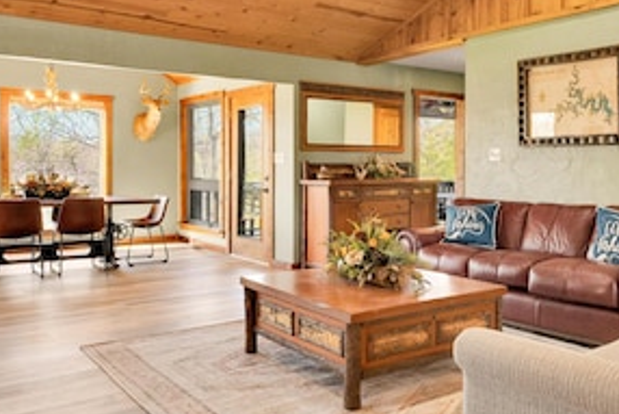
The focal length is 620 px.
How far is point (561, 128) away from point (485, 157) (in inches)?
32.4

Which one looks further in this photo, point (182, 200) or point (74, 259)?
point (182, 200)

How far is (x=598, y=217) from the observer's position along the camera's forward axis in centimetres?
453

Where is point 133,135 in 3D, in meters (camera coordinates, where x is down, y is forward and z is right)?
(-1.06, 9.03, -2.58)

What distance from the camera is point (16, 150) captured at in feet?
27.1

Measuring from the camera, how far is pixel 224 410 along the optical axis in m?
2.91

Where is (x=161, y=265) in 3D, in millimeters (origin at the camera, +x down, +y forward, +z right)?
(663, 7211, -1714)

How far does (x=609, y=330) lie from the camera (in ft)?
12.4

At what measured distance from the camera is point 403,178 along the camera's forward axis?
765 centimetres

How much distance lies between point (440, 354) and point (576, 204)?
258 cm

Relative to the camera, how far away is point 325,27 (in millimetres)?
6430

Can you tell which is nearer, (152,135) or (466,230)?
(466,230)

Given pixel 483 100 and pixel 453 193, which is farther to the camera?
pixel 453 193

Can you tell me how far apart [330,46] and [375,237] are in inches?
157

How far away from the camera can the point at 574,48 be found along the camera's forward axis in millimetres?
5087

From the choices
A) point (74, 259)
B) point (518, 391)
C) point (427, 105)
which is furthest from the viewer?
point (427, 105)

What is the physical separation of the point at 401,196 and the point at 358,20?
2.19 metres

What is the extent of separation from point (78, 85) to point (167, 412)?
22.0 ft

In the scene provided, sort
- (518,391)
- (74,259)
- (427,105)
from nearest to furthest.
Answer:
(518,391)
(74,259)
(427,105)

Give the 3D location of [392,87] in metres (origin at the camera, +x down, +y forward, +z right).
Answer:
(-1.55, 7.92, 1.08)

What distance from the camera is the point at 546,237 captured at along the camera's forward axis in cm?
487

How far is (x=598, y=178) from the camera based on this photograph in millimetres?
4997

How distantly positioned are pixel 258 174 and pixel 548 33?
398 centimetres
